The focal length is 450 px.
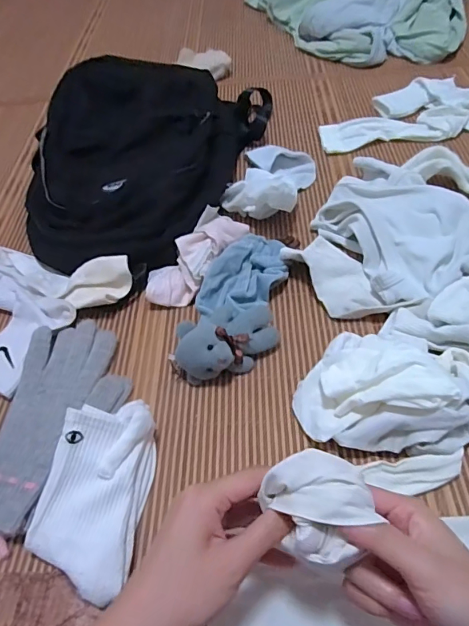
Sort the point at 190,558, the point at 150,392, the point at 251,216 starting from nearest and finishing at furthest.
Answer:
the point at 190,558
the point at 150,392
the point at 251,216

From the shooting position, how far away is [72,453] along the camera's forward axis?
383mm

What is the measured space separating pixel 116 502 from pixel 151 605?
0.134m

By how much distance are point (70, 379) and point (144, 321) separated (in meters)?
0.108

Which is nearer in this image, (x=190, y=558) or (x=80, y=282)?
(x=190, y=558)

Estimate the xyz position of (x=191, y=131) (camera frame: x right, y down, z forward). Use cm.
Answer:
(-6.2, -26.4, 65.9)

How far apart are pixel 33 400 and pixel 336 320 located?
33.0 cm

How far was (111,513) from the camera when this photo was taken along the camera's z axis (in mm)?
369

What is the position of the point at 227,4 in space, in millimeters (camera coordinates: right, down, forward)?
(-18, -766, 1122)

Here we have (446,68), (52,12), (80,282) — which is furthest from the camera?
(52,12)

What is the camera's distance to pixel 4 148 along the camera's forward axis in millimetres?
801

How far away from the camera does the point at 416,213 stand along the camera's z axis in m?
0.528

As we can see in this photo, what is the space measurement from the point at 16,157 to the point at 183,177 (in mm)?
379

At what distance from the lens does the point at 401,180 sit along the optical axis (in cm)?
57.6

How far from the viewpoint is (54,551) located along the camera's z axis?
0.356 meters

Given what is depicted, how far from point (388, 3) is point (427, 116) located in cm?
37.4

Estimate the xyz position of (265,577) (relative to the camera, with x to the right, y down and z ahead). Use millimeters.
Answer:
(23, 200, 342)

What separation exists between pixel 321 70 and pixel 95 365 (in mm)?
732

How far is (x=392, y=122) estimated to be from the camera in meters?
0.712

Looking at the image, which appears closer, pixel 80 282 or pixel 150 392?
pixel 150 392

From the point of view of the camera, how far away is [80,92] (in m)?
0.742

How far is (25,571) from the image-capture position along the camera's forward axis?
1.207ft

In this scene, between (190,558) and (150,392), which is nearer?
(190,558)
